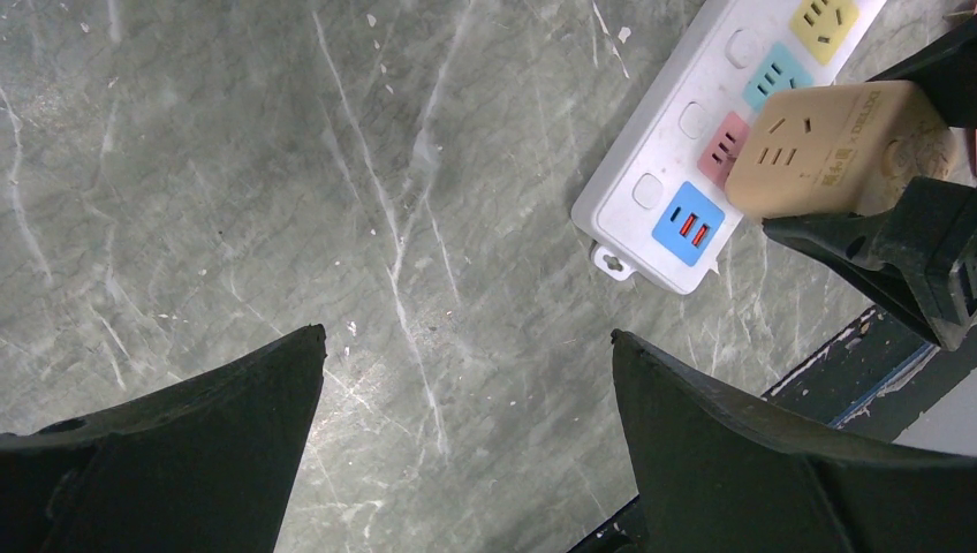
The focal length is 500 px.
How much further along its pointing direction must the tool tip go to reach the level of the plug near (842, 143)? Use cm. Leave out the unit. 8
Must the jaws be moved left so they line up with the plug near (842, 143)? No.
How far is the power strip near (762, 46) beyond where the jaws currently end, along the gripper axis? Use cm. Leave out the unit. 17
Looking at the image, how far left or right of the fingertips is the power strip near (762, 46)? Use cm. Leave out the unit. Positive means right. 14
